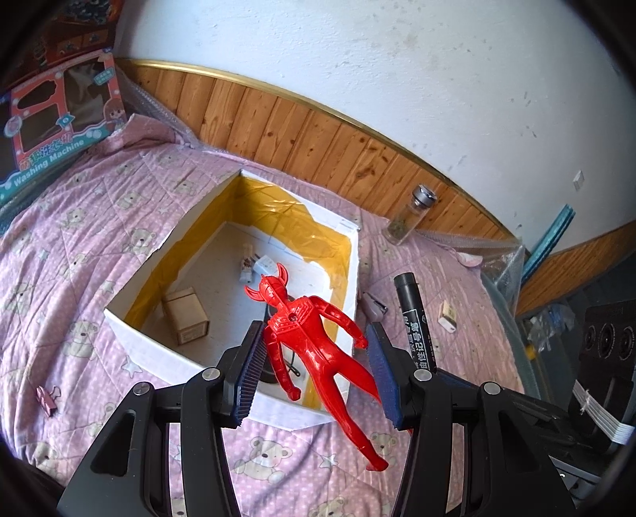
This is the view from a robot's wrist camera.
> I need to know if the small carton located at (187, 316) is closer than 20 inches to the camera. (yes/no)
yes
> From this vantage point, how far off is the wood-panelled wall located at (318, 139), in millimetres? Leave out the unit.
615
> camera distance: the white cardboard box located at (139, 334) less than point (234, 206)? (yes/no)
yes
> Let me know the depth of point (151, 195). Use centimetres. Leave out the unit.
40
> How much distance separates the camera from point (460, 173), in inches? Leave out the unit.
27
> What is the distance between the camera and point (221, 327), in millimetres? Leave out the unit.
311
